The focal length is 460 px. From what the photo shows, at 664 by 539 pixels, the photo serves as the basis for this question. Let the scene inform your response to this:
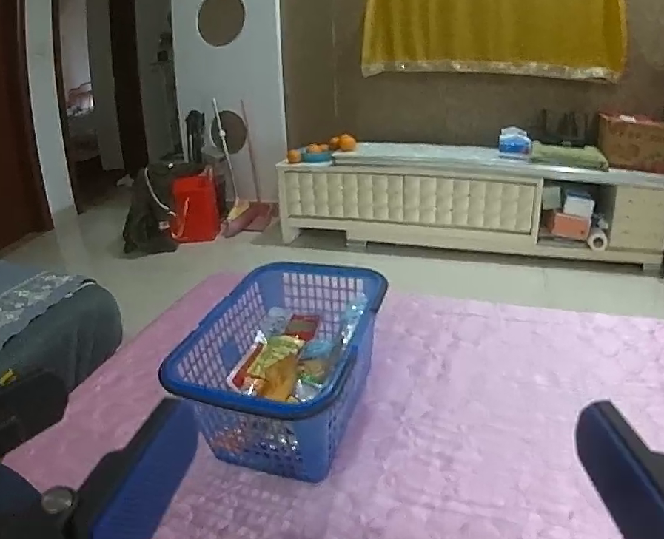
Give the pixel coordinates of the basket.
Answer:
[274, 398]

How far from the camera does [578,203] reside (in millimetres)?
1519

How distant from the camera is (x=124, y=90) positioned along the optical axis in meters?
3.116

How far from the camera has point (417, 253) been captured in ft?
5.855

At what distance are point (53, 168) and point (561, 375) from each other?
3.011m

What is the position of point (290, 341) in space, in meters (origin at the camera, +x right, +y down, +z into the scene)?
(-0.050, 0.086, 0.533)

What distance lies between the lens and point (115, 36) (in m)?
2.942

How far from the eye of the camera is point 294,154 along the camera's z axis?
1.873 meters

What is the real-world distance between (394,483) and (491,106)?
175.6 centimetres

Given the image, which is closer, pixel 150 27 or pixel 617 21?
pixel 617 21

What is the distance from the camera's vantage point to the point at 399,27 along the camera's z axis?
169.2cm

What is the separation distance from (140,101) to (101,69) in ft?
1.772

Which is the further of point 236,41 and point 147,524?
point 236,41

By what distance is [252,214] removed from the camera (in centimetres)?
226.2

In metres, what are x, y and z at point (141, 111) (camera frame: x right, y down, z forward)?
(-1.495, -1.206, 3.144)

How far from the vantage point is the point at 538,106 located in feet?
5.538

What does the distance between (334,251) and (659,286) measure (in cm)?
132.3

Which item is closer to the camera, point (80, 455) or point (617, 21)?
point (80, 455)
